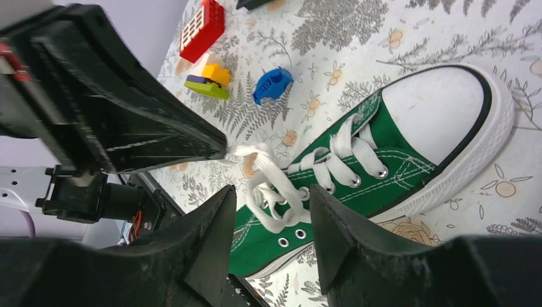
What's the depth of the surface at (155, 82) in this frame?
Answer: 190 millimetres
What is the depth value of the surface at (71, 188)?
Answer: 415 millimetres
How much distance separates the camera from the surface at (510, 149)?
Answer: 166 millimetres
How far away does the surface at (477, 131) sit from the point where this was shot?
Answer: 149 millimetres
